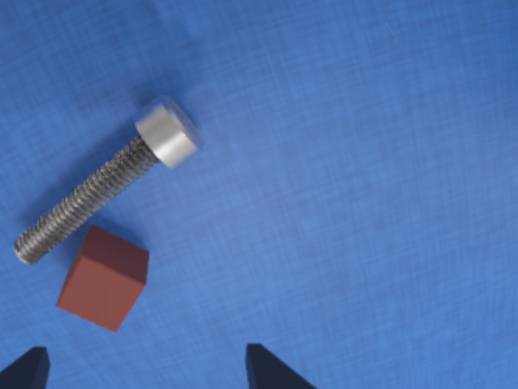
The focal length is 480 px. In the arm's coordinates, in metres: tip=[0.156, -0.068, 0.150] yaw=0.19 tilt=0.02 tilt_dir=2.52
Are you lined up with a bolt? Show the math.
Bolt: at (115, 175)
Spot straight below the gripper: (160, 196)
Gap right in the picture ≈ -0.019 m
Gap up in the picture ≈ 0.020 m
Picture right, in the arm's axes = (cos(yaw), sin(yaw)) = (cos(0.19), sin(0.19)) = (0.982, 0.189)
Picture up, in the arm's axes = (-sin(yaw), cos(yaw)) = (-0.189, 0.982)
Move = gap right · picture right + gap up · picture up = -0.019 · (0.982, 0.189) + 0.020 · (-0.189, 0.982) = (-0.022, 0.016) m
New position = tip + move = (0.156, -0.068) + (-0.022, 0.016) = (0.134, -0.052) m
Distance to move = √((-0.022)² + 0.016²) = 0.027 m
Lined up (within 0.02 m)? 0.027 ≥ 0.02, so no
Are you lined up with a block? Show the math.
Block: at (105, 279)
Spot straight below the gripper: (160, 196)
Gap right in the picture ≈ -0.025 m
Gap up in the picture ≈ -0.026 m
Picture right, in the arm's axes = (cos(yaw), sin(yaw)) = (cos(0.19), sin(0.19)) = (0.982, 0.189)
Picture up, in the arm's axes = (-sin(yaw), cos(yaw)) = (-0.189, 0.982)
Move = gap right · picture right + gap up · picture up = -0.025 · (0.982, 0.189) + (-0.026) · (-0.189, 0.982) = (-0.020, -0.030) m
New position = tip + move = (0.156, -0.068) + (-0.020, -0.030) = (0.136, -0.098) m
Distance to move = √((-0.020)² + (-0.030)²) = 0.036 m
Lined up (within 0.02 m)? 0.036 ≥ 0.02, so no
